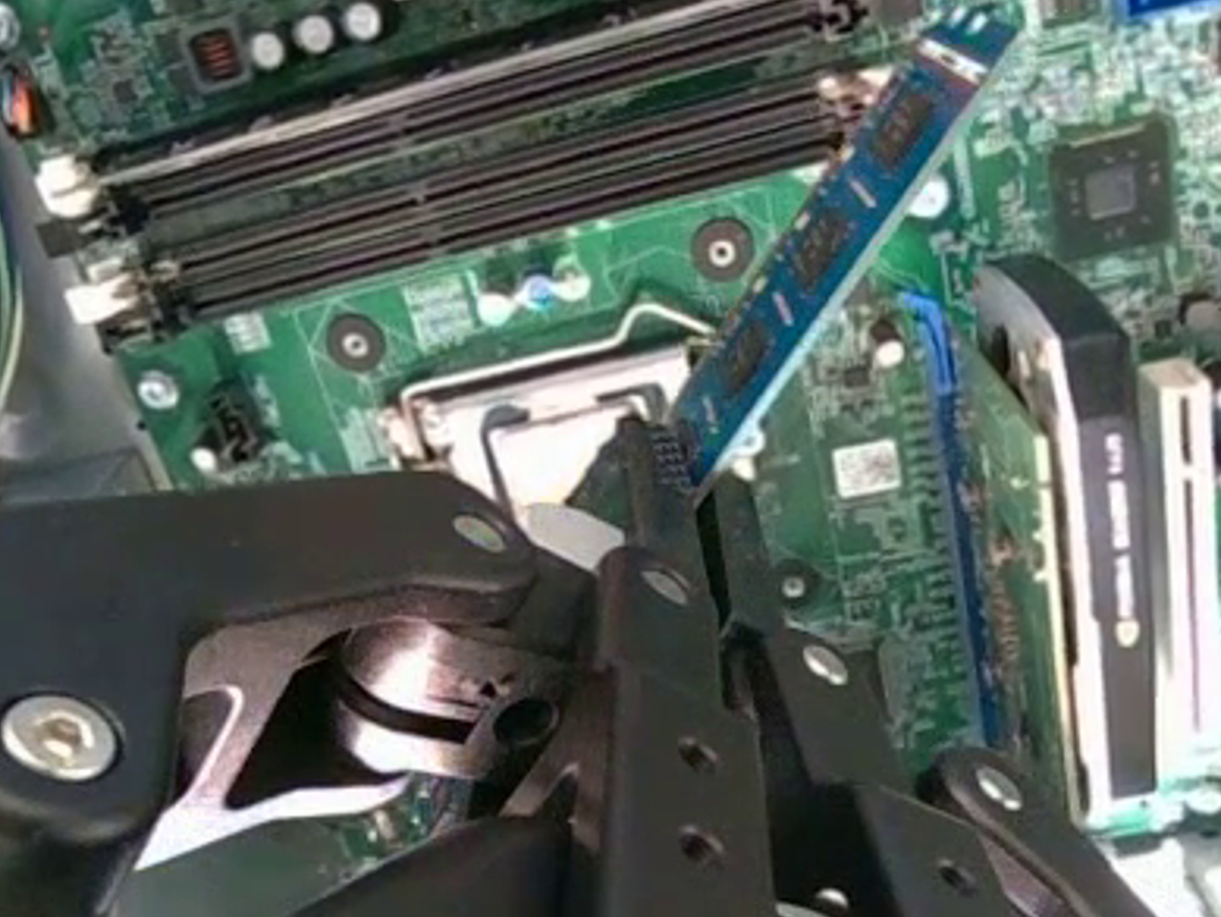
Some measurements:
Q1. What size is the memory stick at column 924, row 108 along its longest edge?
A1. 6.4 cm

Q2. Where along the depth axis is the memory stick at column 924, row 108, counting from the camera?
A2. 14.8 cm

